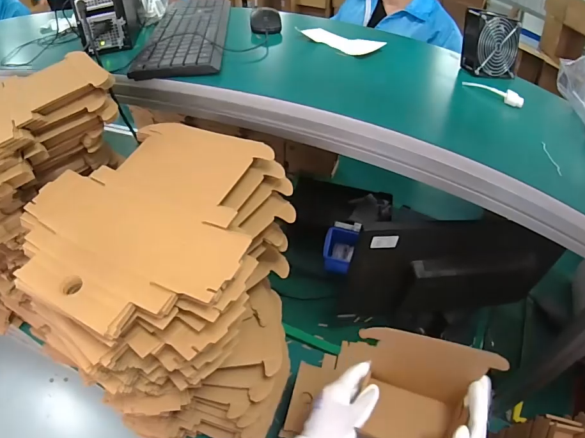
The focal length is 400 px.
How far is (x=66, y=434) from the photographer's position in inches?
49.58

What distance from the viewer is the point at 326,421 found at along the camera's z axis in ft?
1.271

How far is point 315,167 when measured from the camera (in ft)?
3.851

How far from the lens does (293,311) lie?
0.838 metres

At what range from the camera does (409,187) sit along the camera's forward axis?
115.8 centimetres

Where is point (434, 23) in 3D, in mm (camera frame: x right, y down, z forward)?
(449, -580, 1021)

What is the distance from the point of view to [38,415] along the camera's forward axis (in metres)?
1.281

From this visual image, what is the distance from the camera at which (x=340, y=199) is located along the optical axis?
3.435 feet

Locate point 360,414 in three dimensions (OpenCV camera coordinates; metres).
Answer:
(0.085, 0.211, 0.397)

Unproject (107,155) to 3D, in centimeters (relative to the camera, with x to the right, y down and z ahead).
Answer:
(-25.4, -9.6, 50.9)

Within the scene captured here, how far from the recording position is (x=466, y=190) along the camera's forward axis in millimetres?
479

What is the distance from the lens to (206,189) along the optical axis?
393mm
